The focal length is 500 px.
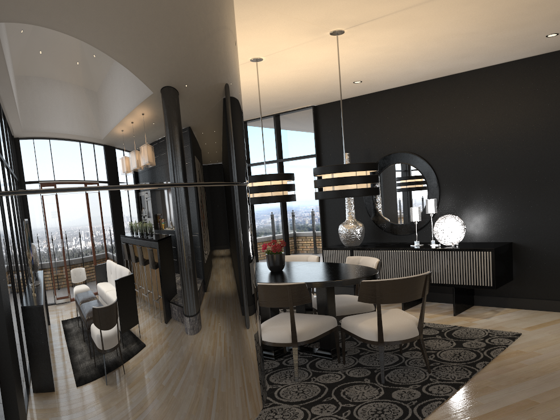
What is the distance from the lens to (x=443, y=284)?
5.58m

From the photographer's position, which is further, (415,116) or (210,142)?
(415,116)

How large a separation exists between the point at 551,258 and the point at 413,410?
3.16m

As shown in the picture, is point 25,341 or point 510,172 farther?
point 510,172

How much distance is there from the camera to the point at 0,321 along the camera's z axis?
86cm

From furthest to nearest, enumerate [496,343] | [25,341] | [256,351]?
1. [496,343]
2. [256,351]
3. [25,341]

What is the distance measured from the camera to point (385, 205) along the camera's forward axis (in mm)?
6668

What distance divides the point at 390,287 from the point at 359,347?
3.93ft

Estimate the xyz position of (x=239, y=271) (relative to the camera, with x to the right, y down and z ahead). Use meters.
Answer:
(-0.10, 0.15, 1.21)

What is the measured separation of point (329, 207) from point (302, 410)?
4281 mm

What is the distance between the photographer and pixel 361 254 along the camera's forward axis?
628 cm

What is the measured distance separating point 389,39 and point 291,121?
10.6ft

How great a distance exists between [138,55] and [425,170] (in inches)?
223

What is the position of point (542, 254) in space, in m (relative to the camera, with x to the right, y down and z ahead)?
(2.87, 0.49, 5.45)

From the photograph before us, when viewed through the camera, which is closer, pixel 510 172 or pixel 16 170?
pixel 16 170

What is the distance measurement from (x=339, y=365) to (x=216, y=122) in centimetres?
337

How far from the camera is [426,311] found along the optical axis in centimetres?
582

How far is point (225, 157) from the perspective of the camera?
3.89 ft

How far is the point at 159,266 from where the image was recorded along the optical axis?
100 centimetres

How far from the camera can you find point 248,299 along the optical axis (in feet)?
4.07

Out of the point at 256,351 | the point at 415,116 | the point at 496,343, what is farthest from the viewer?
the point at 415,116

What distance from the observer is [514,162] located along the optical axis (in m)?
5.61

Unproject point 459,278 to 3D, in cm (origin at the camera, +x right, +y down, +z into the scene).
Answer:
(197, 75, 545)
